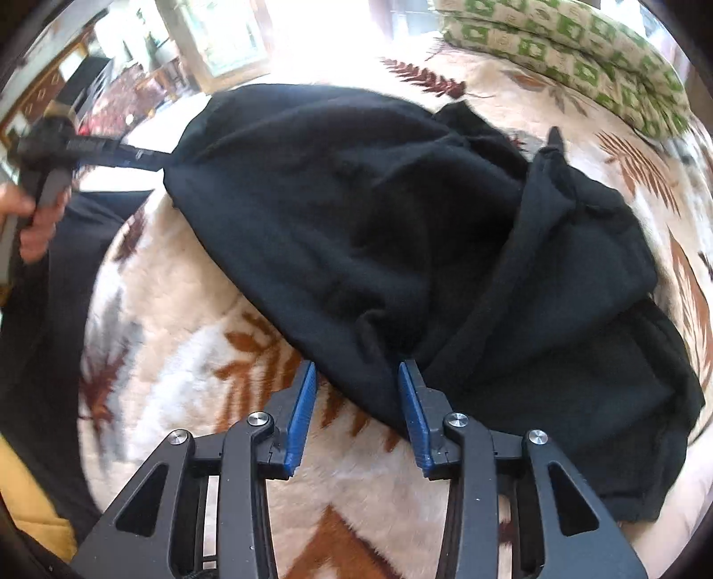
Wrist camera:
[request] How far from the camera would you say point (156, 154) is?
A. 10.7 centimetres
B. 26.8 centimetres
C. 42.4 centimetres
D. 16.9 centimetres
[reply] D.
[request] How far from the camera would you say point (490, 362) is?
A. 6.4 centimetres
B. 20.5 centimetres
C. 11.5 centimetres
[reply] C.
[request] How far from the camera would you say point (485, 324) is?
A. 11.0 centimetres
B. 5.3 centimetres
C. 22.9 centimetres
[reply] A.
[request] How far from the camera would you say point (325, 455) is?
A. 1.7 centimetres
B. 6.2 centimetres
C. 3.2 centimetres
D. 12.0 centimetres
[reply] D.
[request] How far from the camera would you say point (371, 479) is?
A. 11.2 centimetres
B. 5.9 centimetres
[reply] A.
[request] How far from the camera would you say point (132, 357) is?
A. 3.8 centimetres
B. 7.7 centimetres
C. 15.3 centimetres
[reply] C.
